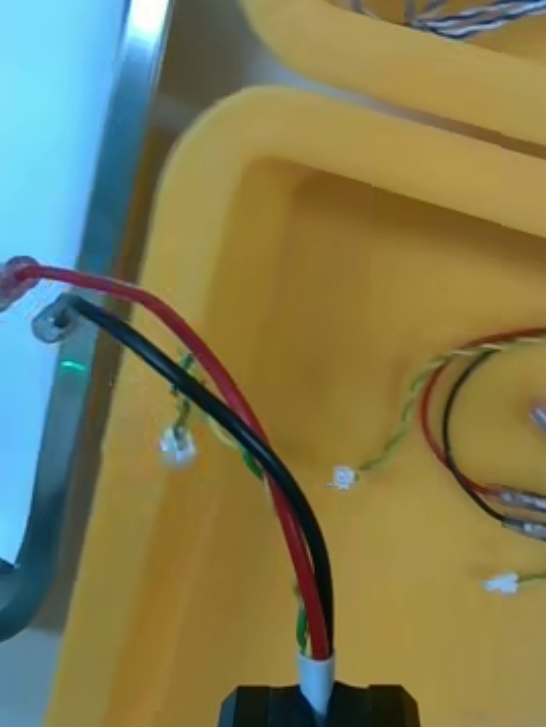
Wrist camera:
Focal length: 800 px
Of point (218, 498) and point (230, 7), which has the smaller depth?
point (230, 7)
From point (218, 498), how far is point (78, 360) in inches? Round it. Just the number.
3
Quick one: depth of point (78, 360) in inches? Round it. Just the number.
9
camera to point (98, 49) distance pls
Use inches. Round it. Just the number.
9
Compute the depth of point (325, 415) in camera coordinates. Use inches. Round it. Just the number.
10
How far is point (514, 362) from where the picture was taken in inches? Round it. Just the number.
9
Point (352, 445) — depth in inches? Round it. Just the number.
10
